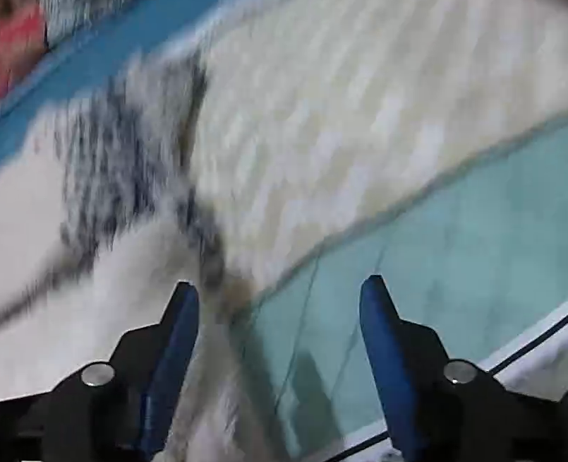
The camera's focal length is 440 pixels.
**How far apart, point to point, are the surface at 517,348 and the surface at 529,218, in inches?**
roughly 2.2 in

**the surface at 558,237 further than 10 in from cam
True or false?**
false

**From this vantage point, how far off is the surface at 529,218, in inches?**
roughly 6.4 in

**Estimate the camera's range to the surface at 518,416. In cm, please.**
roughly 6.8 cm

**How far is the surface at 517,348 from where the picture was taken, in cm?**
roughly 13.9 cm

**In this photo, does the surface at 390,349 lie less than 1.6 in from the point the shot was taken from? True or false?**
false

